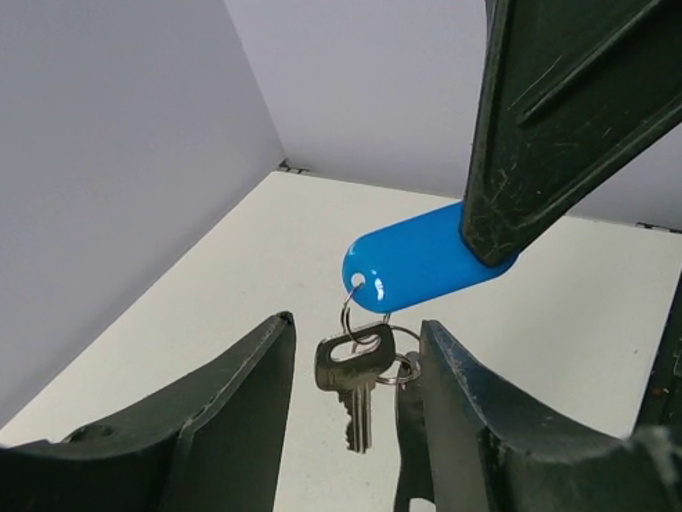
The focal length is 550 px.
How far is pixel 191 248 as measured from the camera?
93.4 cm

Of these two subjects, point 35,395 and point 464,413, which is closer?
point 464,413

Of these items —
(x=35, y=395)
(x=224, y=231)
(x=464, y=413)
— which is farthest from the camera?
(x=224, y=231)

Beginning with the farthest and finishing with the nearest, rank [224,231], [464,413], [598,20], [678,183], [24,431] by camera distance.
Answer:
[224,231] > [24,431] > [678,183] > [598,20] > [464,413]

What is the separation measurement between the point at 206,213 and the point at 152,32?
0.960 feet

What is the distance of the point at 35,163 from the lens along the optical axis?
0.715 m

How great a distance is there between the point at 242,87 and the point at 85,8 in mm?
284

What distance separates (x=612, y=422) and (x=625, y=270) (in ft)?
0.687

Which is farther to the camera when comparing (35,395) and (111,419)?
(35,395)

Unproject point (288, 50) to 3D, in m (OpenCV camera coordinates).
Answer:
(-0.084, -0.330, 0.885)

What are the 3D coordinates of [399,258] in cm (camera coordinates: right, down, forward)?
(1.5, 0.1, 14.1)

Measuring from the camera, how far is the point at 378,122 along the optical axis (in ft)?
2.865

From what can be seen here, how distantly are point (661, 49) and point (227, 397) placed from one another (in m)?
0.119

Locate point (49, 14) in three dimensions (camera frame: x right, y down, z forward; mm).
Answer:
(-360, -298, 692)

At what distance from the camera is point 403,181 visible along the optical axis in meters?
0.927

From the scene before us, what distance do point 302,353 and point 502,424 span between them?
0.613 meters

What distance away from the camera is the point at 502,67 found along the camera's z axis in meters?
0.131

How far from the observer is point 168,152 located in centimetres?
86.5

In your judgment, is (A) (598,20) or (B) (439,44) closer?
(A) (598,20)

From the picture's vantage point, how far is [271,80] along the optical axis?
953 millimetres

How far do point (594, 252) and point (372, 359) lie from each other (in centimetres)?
58.4

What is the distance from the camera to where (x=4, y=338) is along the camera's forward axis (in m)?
0.729

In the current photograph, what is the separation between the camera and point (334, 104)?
0.904 meters
